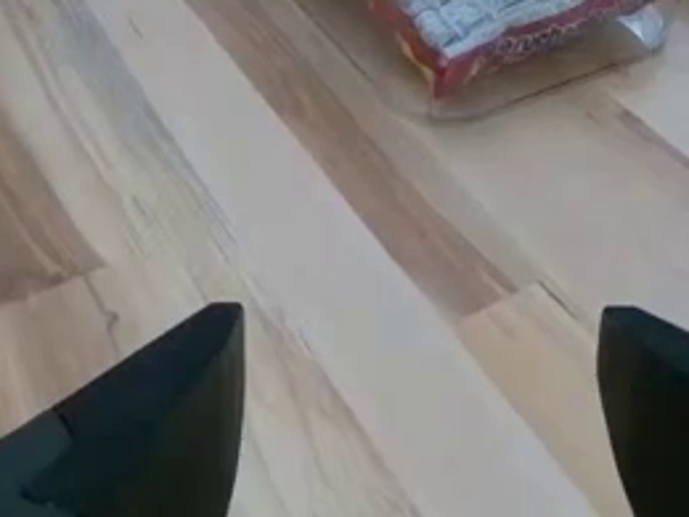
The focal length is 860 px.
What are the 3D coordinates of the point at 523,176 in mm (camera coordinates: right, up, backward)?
(73, 34, -353)

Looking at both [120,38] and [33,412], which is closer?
[33,412]

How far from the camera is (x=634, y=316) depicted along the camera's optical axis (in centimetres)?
10.3

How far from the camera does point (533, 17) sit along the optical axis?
36.5 centimetres

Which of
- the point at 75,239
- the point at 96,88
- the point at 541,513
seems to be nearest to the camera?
the point at 541,513

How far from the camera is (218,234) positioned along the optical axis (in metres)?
0.33

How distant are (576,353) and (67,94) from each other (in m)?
0.25

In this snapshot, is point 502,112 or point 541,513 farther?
point 502,112

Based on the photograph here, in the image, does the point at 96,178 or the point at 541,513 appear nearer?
the point at 541,513

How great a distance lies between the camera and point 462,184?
350 millimetres

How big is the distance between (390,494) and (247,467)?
4.4cm

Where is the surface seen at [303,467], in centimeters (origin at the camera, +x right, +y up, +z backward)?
(-1.2, -6.3, -26.8)

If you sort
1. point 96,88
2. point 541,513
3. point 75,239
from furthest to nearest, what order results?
point 96,88, point 75,239, point 541,513

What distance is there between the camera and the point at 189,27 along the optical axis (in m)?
0.43

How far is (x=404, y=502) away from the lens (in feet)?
0.85

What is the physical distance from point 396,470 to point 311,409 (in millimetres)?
34

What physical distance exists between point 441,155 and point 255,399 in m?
0.14

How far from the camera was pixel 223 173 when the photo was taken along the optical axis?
1.170 feet

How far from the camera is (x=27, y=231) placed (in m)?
0.34

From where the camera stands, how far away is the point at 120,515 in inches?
2.59

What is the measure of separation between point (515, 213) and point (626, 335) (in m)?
0.24

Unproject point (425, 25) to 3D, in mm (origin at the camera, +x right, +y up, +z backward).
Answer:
(35, 100, -365)

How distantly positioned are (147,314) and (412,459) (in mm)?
107
